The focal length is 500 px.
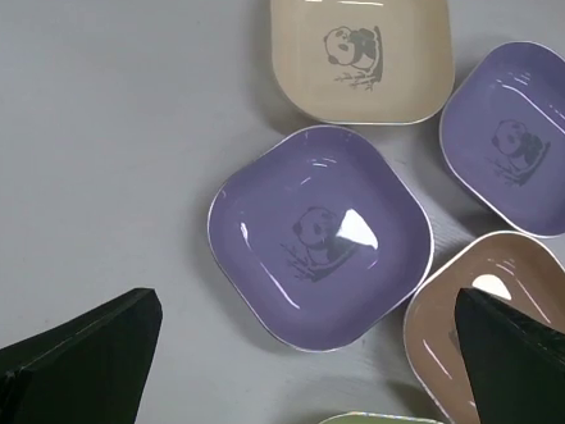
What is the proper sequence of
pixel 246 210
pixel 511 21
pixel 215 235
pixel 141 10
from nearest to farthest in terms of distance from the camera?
1. pixel 215 235
2. pixel 246 210
3. pixel 141 10
4. pixel 511 21

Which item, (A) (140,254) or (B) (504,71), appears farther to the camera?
(B) (504,71)

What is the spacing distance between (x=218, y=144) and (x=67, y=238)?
0.422 ft

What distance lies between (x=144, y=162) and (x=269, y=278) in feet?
0.419

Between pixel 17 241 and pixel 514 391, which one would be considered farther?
pixel 17 241

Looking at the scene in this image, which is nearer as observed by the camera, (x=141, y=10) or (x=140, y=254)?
(x=140, y=254)

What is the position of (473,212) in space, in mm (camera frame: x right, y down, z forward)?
(157, 0, 401)

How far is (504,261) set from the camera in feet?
1.247

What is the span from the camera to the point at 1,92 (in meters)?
0.387

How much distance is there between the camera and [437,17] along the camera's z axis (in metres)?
0.404

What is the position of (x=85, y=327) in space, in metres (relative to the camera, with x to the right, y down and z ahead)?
(-0.043, 0.026, 0.113)

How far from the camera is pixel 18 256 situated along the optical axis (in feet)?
1.198

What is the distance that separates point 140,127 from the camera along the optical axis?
0.390m

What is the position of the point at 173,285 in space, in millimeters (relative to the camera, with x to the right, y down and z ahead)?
(-79, 53, 370)

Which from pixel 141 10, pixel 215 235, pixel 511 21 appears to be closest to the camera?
pixel 215 235

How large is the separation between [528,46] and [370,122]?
0.496 ft

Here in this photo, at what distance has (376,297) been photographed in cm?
36.7

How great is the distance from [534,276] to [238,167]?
0.811 feet

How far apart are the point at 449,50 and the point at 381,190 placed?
0.126m

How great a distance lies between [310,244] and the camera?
383 millimetres

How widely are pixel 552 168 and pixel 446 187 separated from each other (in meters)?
0.099

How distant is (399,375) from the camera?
0.370 meters

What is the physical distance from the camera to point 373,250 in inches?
15.16
